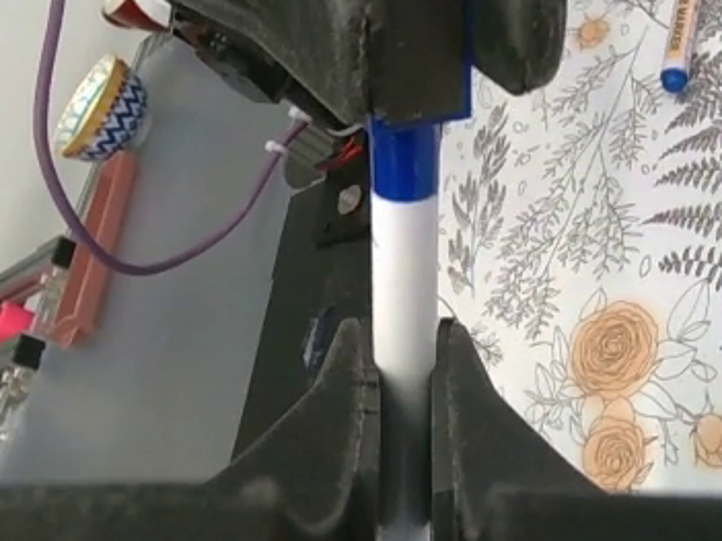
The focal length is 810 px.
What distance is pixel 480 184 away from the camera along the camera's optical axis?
1.349 ft

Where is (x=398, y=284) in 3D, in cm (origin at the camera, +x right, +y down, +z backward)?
(0.5, 0.2, -10.9)

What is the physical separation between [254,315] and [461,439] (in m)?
0.447

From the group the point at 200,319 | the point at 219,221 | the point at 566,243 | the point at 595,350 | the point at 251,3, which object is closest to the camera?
the point at 251,3

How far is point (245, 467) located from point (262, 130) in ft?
1.907

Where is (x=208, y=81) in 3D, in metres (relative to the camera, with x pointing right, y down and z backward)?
(-0.148, -0.185, -0.794)

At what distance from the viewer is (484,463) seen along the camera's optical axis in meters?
0.083

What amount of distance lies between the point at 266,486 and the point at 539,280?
288mm

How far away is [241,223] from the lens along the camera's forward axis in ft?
1.989

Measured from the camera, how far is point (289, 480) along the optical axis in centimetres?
8.0

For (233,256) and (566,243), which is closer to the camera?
(566,243)

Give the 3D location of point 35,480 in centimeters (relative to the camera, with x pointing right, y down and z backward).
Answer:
(-26.5, 17.1, -68.6)

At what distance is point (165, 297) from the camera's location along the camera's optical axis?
2.131 feet

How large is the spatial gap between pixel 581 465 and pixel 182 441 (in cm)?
30.8

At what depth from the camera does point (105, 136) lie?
0.816 metres

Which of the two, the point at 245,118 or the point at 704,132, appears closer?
the point at 704,132

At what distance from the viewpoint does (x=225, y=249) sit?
607 millimetres

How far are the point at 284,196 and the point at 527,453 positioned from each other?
0.492 meters

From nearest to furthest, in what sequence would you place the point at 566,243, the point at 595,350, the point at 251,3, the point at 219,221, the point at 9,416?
1. the point at 251,3
2. the point at 595,350
3. the point at 566,243
4. the point at 219,221
5. the point at 9,416

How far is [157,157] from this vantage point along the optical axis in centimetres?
80.4

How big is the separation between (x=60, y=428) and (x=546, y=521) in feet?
2.365

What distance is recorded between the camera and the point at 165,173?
2.524ft
